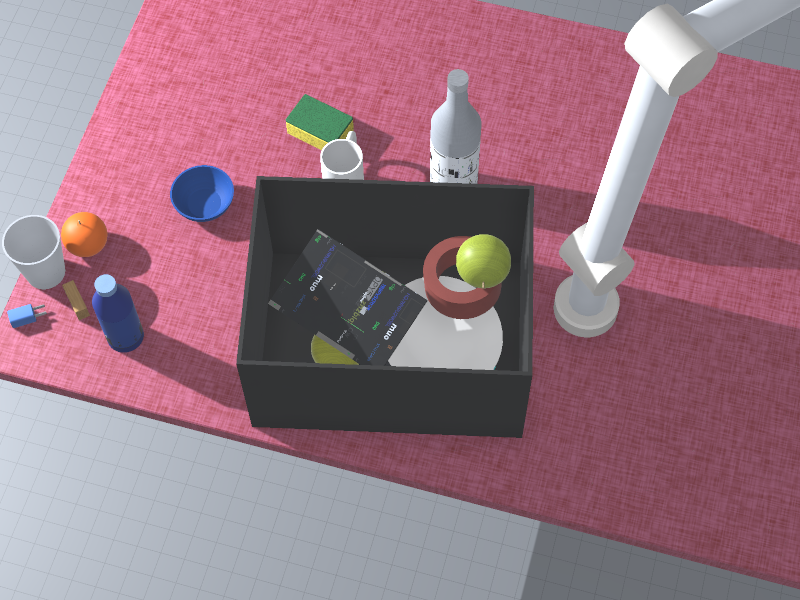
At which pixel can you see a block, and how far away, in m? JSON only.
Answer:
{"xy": [76, 300], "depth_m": 2.285}

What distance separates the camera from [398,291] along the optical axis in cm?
212.4

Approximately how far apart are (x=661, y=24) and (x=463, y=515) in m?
1.409

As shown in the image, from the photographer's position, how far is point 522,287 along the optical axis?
7.360ft

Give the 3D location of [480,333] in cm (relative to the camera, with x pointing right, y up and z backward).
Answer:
(11.9, -4.9, -220.8)

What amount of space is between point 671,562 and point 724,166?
85.5cm

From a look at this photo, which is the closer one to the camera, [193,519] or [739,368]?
[739,368]

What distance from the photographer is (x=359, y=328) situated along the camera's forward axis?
212.2 cm

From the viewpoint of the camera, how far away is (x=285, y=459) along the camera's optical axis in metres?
2.983

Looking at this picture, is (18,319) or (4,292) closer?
(18,319)

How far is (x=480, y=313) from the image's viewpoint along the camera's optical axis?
217.7 cm

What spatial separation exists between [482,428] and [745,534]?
1.323 ft

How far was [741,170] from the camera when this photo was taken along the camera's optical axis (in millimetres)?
2415

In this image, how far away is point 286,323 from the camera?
7.518 feet

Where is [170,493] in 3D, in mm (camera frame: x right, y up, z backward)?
(-453, -382, -2952)

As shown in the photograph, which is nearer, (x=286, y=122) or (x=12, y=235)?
(x=12, y=235)

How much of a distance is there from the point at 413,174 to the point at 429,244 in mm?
168

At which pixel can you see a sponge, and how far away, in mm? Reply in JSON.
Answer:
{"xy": [318, 122], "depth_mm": 2418}

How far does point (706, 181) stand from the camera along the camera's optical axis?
2.406 m
